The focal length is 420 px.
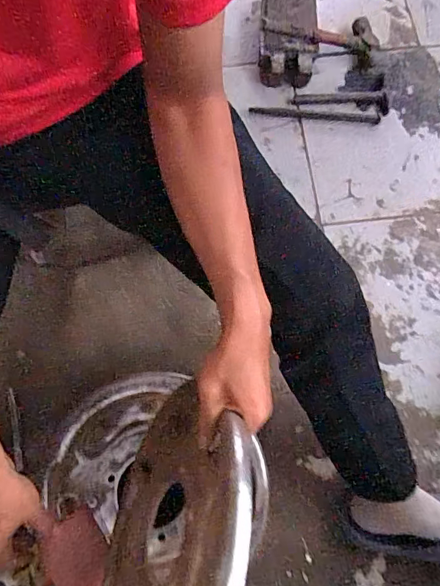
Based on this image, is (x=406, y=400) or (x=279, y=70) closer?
(x=406, y=400)

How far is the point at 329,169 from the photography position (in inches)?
33.80

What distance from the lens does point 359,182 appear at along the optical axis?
84.8 centimetres

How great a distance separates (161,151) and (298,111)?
585mm

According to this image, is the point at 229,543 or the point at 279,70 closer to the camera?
the point at 229,543

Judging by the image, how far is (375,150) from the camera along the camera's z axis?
33.89 inches

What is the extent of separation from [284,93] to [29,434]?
0.815 meters

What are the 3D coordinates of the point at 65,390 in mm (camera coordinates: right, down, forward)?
(-274, 173, 743)

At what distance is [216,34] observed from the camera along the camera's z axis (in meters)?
0.336

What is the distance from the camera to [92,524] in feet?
1.778

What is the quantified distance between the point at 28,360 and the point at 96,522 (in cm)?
31.0

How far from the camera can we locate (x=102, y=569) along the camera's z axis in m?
0.516

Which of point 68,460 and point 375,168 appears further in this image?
point 375,168

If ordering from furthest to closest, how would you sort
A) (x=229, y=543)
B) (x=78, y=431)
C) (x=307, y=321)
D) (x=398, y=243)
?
(x=398, y=243), (x=78, y=431), (x=307, y=321), (x=229, y=543)

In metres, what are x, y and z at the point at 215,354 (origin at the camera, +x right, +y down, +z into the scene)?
(-0.004, 0.056, 0.378)

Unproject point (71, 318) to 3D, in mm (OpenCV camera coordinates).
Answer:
(-276, 48, 774)

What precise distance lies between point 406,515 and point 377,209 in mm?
547

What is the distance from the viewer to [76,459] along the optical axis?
1.854 feet

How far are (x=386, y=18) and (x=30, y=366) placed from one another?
104.5 cm

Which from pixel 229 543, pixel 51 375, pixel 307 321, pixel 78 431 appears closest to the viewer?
pixel 229 543

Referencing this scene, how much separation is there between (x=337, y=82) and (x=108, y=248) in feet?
1.971

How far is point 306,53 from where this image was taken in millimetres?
846

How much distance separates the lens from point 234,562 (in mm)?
293
